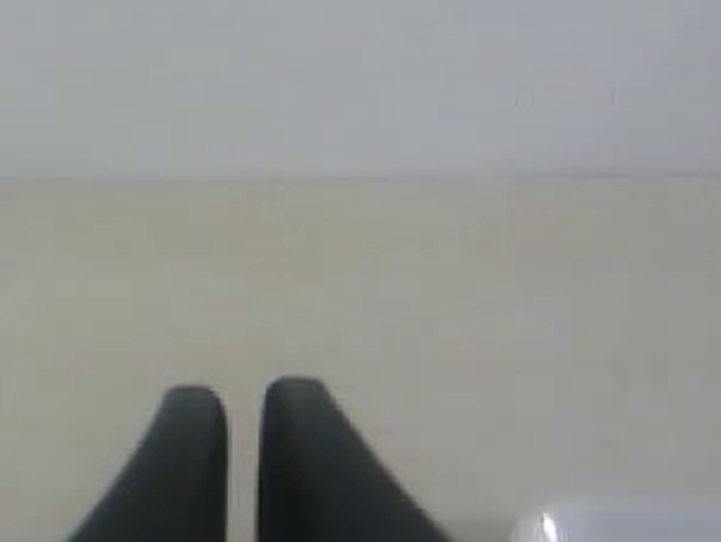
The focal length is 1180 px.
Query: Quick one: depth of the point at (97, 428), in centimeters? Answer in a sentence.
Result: The distance between the lens and the point at (97, 428) is 49.4 centimeters.
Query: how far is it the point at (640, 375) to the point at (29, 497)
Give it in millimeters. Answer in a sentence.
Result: The actual distance between the point at (640, 375) and the point at (29, 497) is close to 262 millimeters.
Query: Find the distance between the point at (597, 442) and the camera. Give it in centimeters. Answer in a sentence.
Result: Relative to the camera, the point at (597, 442) sits at a depth of 48.6 centimeters.
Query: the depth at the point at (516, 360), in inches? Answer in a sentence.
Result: The distance from the camera to the point at (516, 360) is 21.2 inches.
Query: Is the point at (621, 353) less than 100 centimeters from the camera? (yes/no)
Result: Yes.
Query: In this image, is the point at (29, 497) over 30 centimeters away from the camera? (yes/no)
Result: Yes.
